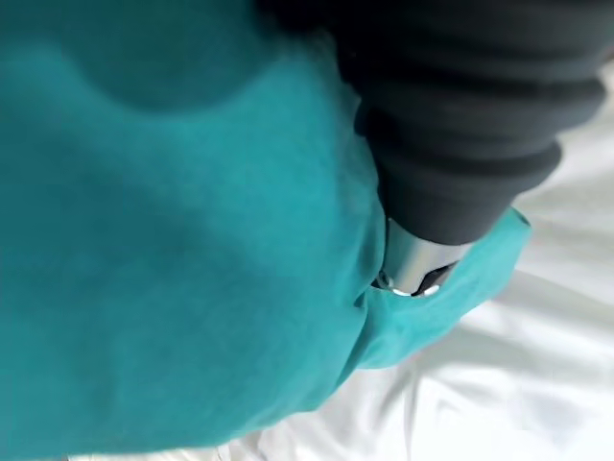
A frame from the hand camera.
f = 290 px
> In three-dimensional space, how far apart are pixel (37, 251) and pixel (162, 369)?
around 4.2 centimeters
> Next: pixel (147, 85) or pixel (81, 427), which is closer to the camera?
pixel (147, 85)
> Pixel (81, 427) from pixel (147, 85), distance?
around 8.4 centimeters
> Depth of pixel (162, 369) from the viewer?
around 8.1 centimeters
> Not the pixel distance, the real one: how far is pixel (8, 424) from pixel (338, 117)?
around 10.6 centimeters
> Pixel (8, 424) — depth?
around 6.4 centimeters
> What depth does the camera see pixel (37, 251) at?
around 6.0 centimeters
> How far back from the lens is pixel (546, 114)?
around 6.8 centimeters
